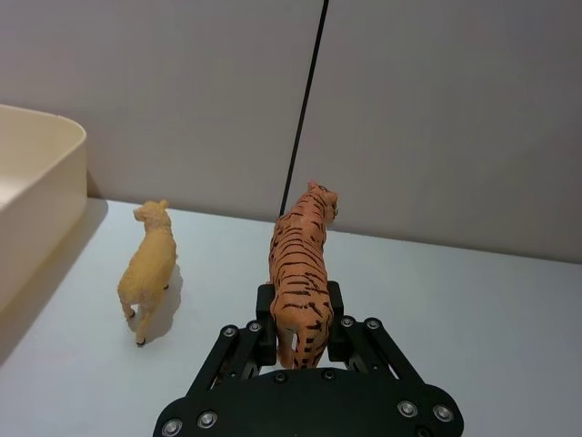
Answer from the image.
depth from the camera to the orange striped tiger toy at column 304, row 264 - 16 centimeters
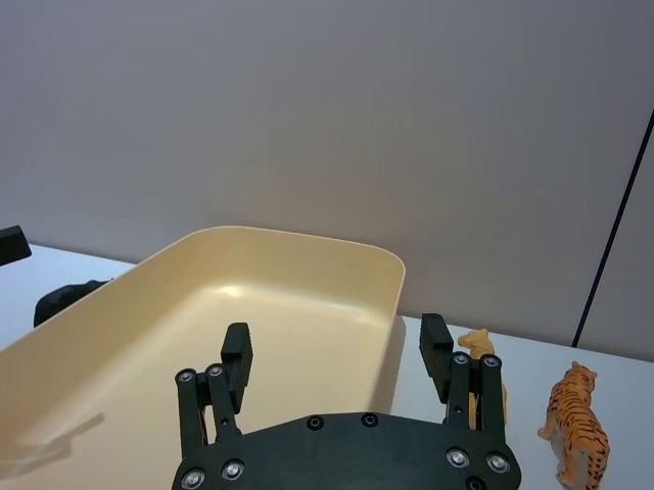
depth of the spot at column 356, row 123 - 41 centimeters
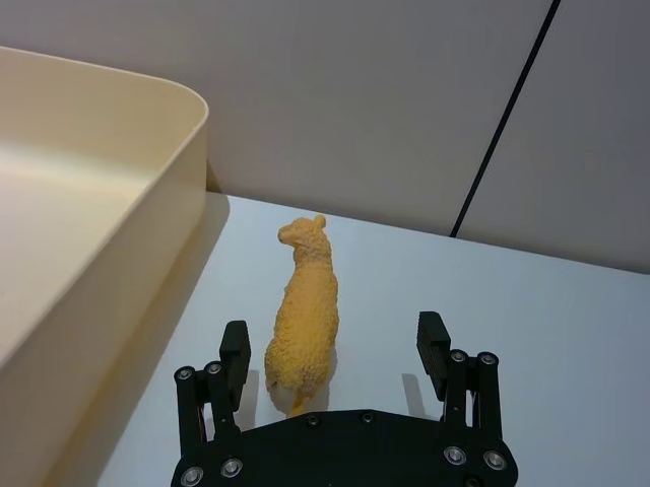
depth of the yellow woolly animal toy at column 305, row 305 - 18 centimeters
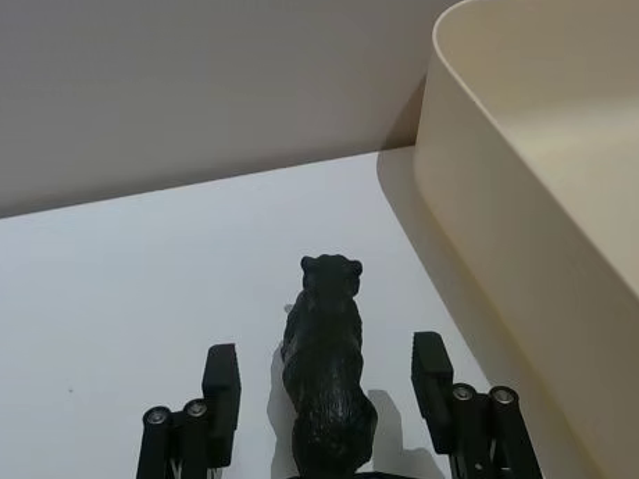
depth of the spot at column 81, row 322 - 23 centimeters
